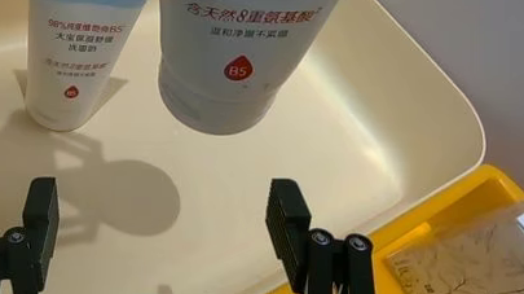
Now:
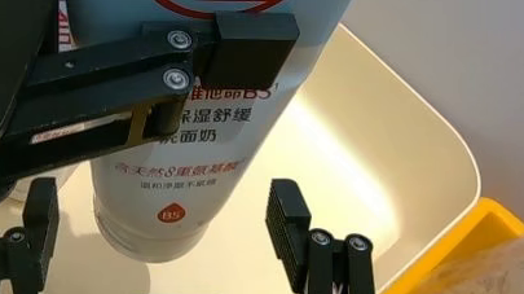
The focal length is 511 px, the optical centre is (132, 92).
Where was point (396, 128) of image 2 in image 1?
[413, 98]
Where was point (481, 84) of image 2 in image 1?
[500, 61]
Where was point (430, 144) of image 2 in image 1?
[443, 114]
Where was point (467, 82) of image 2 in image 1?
[486, 57]
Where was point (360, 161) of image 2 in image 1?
[375, 127]
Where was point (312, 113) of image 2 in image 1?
[334, 79]
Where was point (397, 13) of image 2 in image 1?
out of view
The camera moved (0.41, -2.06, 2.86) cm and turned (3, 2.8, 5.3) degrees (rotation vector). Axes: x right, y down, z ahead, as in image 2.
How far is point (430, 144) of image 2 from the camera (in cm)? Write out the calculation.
Same point in image 1: (443, 114)
Lens distortion: small
With the camera's turn undone = (443, 114) rotated by (-3, -2.8, -5.3) degrees = (412, 113)
Shift in y = 113 − 144 = -31 px
Pixels from centre = 113 − 92 = 21 px
Depth = (focal length × move down − pixels from centre × move ahead) / shift = (511 × (-2.06) − 21 × 2.86) / (-31) = (-1052.66 − 60.06) / (-31) = -1112.72 / (-31) = 35.9 cm
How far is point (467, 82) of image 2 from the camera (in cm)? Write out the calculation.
Same point in image 1: (486, 57)
Lens distortion: small
With the camera's turn undone = (486, 57) rotated by (-3, -2.8, -5.3) degrees = (446, 54)
Shift in y = 54 − 82 = -28 px
Pixels from centre = 54 − 92 = -38 px
Depth = (focal length × move down − pixels from centre × move ahead) / shift = (511 × (-2.06) − (-38) × 2.86) / (-28) = (-1052.66 − (-108.68)) / (-28) = -943.98 / (-28) = 33.7 cm
